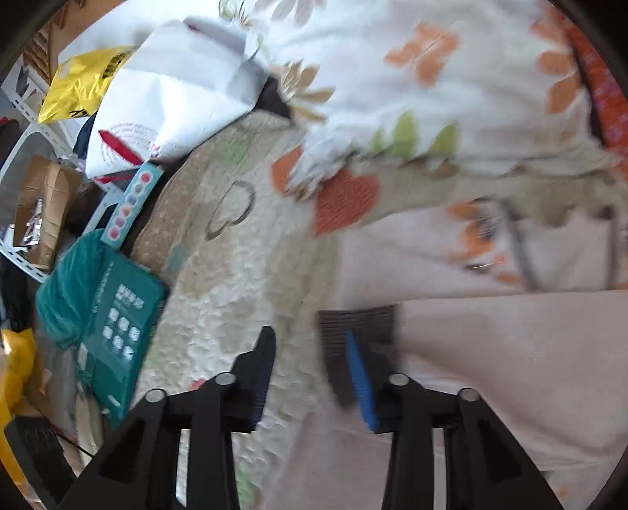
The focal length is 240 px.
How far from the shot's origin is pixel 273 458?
0.589 ft

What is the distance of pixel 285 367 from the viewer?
0.24 m

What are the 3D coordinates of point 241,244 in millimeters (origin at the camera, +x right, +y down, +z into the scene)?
(-102, -38, 345)

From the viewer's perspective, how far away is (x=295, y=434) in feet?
0.61

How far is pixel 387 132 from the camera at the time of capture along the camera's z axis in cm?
23.9

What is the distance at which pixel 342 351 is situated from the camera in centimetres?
19.3

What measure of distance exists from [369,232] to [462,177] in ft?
0.42

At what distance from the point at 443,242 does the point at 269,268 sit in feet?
0.66

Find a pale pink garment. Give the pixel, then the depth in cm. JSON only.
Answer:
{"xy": [490, 353], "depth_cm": 13.5}

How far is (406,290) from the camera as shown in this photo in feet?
0.65

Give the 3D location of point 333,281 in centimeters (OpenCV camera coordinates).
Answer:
(2.4, 1.1, 25.4)

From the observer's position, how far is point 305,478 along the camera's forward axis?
159 mm

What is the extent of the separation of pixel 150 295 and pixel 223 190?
0.25 metres

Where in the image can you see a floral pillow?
[431, 79]

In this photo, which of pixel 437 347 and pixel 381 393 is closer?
pixel 381 393

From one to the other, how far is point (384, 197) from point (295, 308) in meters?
0.16

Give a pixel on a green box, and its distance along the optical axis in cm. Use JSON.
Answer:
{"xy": [121, 334], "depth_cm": 33.5}

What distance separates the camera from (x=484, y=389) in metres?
0.13

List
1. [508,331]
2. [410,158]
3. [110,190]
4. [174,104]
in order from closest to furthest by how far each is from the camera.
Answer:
[508,331]
[410,158]
[174,104]
[110,190]

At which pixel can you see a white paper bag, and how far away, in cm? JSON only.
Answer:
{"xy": [176, 98], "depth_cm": 34.8}

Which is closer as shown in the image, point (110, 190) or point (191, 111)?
point (191, 111)
